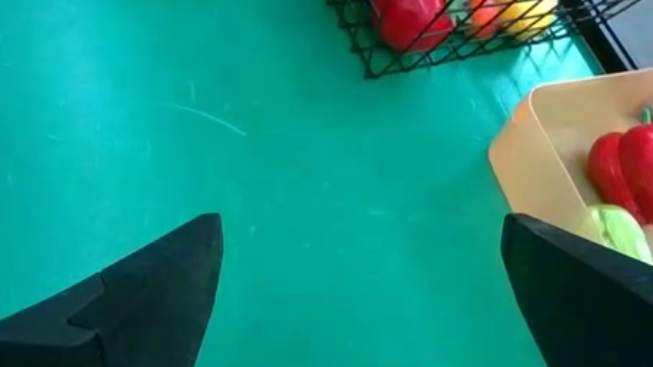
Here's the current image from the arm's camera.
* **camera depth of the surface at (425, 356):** 10.9 inches
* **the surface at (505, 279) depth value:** 12.2 inches
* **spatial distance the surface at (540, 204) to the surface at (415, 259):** 3.5 inches
